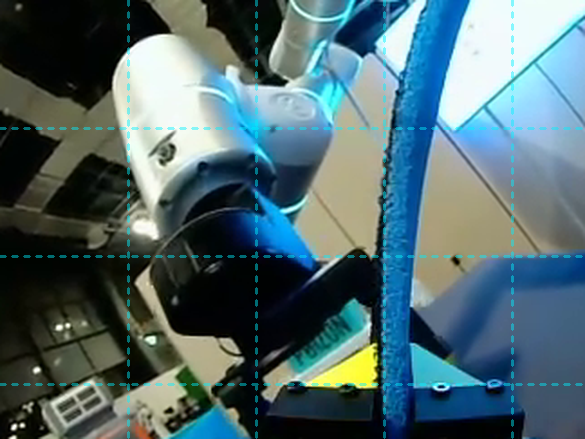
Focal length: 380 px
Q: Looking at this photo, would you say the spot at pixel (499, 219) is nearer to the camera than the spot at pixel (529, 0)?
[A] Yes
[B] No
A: [B] No
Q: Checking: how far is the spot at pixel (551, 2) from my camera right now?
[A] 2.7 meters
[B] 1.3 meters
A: [B] 1.3 meters
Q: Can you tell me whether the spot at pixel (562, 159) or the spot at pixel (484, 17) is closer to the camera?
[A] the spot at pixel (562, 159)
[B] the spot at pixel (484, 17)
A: [B] the spot at pixel (484, 17)
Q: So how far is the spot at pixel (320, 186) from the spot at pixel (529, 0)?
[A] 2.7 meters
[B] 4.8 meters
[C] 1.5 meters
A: [C] 1.5 meters
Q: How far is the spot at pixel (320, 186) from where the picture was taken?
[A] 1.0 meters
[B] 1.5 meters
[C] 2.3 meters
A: [C] 2.3 meters
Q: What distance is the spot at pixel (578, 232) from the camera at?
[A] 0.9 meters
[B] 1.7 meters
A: [B] 1.7 meters
